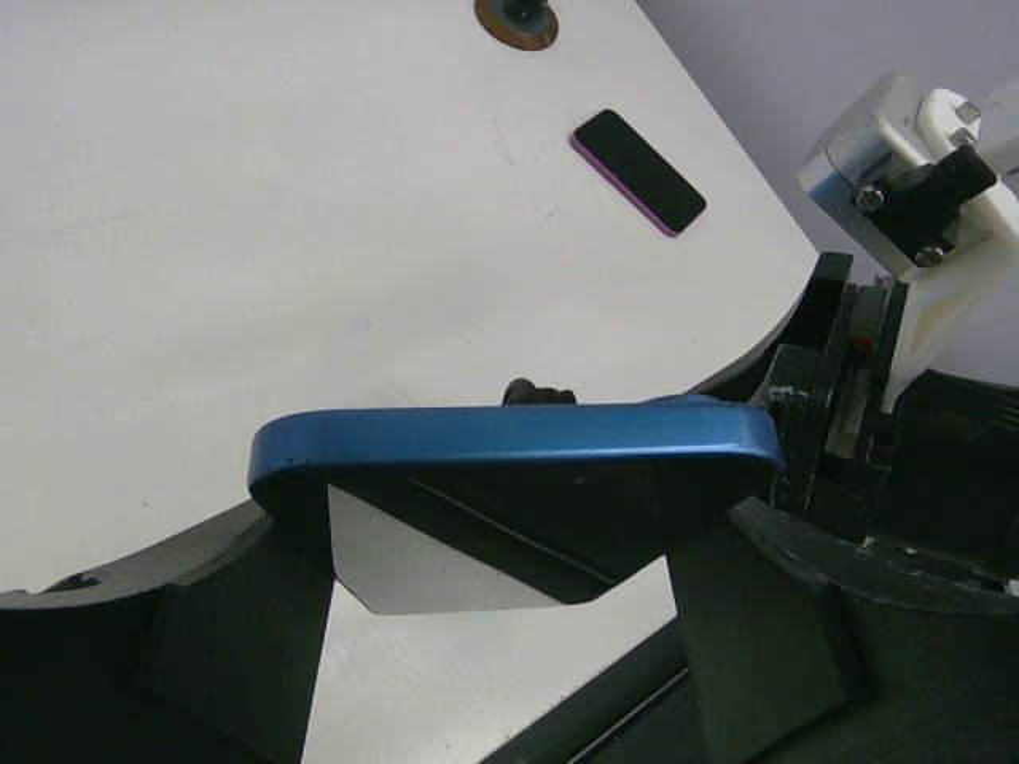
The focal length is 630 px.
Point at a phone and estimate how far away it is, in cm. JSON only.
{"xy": [607, 142], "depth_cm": 62.1}
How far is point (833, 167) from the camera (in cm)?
15.5
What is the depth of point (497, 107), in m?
0.603
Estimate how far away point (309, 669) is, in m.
0.117
